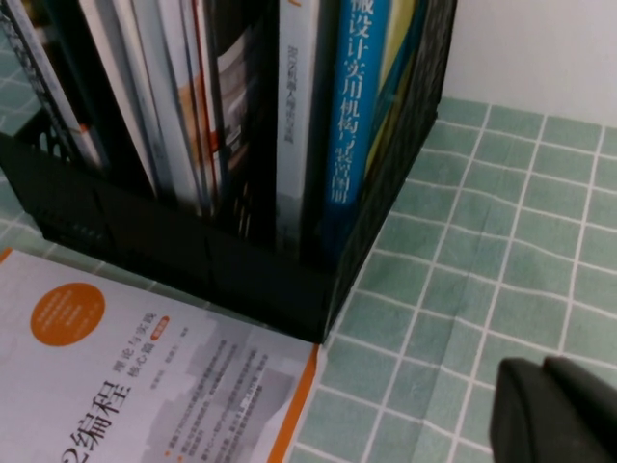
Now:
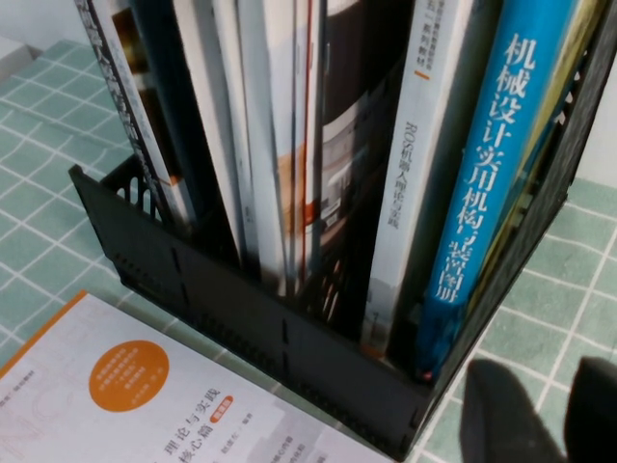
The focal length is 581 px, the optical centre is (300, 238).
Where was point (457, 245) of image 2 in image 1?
[341, 150]
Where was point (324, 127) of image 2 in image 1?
[218, 59]
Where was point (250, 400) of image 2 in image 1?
[185, 317]
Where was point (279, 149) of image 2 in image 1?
[178, 81]
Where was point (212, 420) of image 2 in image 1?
[153, 338]
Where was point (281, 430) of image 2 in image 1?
[215, 336]
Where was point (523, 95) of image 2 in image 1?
[372, 13]
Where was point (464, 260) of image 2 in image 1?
[348, 163]
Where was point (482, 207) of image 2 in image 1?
[356, 114]
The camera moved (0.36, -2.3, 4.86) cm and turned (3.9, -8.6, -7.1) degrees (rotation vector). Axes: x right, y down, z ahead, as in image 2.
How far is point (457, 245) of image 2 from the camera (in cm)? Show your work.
Match in image 1: (341, 150)
Lens distortion: small
With the camera's turn undone = (341, 150) rotated by (-3.9, 8.6, 7.1) degrees = (438, 200)
Shift in y = 200 - 245 = -45 px
Pixels from centre = 200 - 238 = -38 px
Depth = (focal length · move down - pixels from centre · move ahead) / shift = (581 · (-2.3) - (-38) · 4.86) / (-45) = (-1336.3 - (-184.68)) / (-45) = -1151.62 / (-45) = 25.6 cm
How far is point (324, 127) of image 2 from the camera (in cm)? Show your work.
Match in image 1: (218, 59)
Lens distortion: small
With the camera's turn undone = (218, 59) rotated by (-3.9, 8.6, 7.1) degrees = (326, 99)
Shift in y = 99 - 127 = -28 px
Pixels from centre = 99 - 238 = -139 px
Depth = (focal length · move down - pixels from centre · move ahead) / shift = (581 · (-2.3) - (-139) · 4.86) / (-28) = (-1336.3 - (-675.54)) / (-28) = -660.76 / (-28) = 23.6 cm
